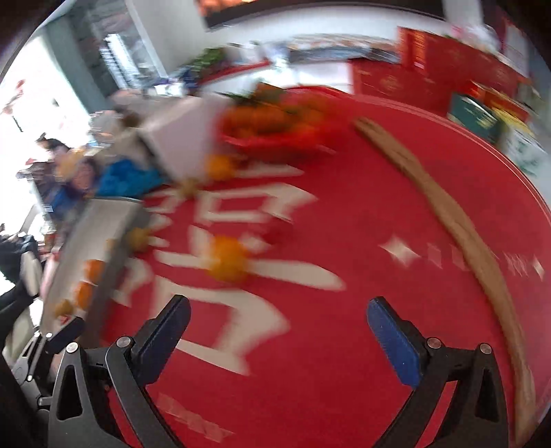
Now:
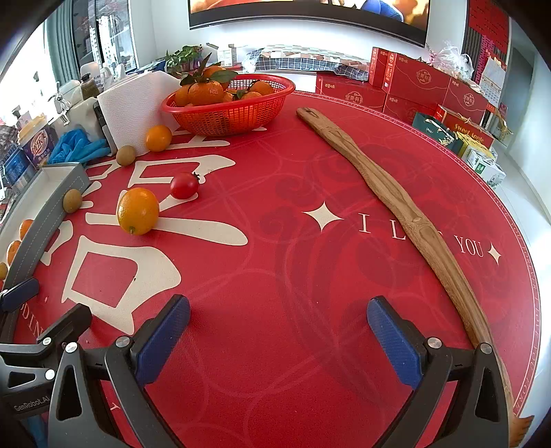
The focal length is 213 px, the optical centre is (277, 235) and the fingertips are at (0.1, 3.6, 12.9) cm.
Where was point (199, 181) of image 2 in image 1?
[278, 217]
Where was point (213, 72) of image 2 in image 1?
[261, 92]
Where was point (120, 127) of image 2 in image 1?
[175, 159]
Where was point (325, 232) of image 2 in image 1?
[401, 267]
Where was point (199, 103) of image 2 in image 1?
[261, 131]
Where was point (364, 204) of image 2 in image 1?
[430, 231]
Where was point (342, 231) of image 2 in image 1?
[416, 264]
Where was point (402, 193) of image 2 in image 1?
[460, 214]
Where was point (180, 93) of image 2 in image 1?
[236, 121]
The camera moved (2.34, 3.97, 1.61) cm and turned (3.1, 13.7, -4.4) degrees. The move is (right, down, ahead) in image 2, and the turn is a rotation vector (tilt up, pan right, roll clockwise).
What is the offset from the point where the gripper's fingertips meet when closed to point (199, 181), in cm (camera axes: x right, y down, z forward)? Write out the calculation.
Same point in image 1: (278, 217)
Lens distortion: too large to triangulate
Estimated depth ≈ 17.5 cm
Right of the camera ≈ -6.9 cm
Down from the camera ≈ -4.8 cm
From the fingertips = (right, down, depth) - fingertips = (-6.9, -4.8, 17.5) - (0.1, 3.6, 12.9) = (-7.0, -8.4, 4.6) cm
Is that point where the fingertips would close? no
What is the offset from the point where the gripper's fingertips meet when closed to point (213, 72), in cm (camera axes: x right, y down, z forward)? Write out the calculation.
Same point in image 1: (261, 92)
Lens distortion: too large to triangulate
Estimated depth ≈ 19.3 cm
Right of the camera ≈ -7.7 cm
Down from the camera ≈ -19.6 cm
From the fingertips = (right, down, depth) - fingertips = (-7.7, -19.6, 19.3) - (0.1, 3.6, 12.9) = (-7.8, -23.2, 6.4) cm
Is that point where the fingertips would close? no
